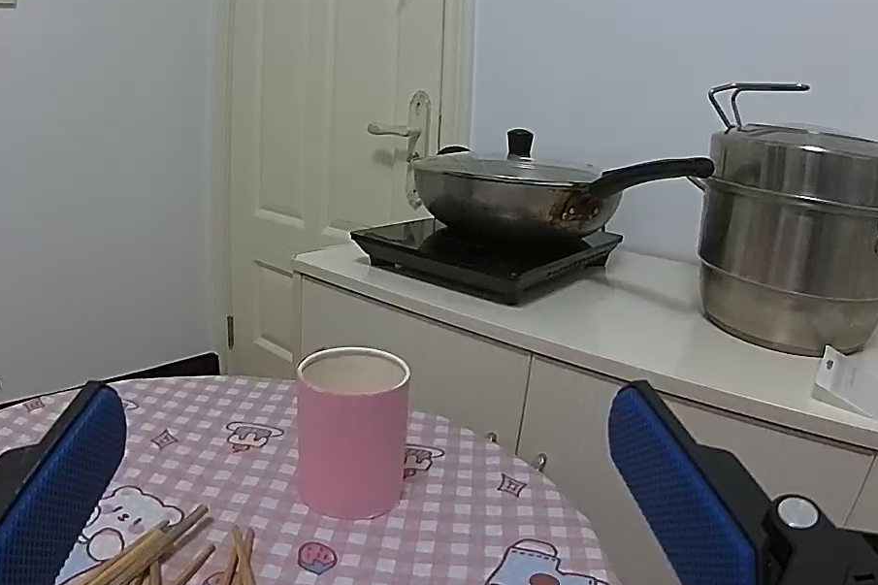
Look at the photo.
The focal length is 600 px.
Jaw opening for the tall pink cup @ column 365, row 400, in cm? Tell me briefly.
Approximately 7.8cm.

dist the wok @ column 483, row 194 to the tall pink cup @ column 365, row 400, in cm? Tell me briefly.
Roughly 44.4cm.

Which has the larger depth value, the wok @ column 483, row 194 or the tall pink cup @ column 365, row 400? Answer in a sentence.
The wok, it's more distant.

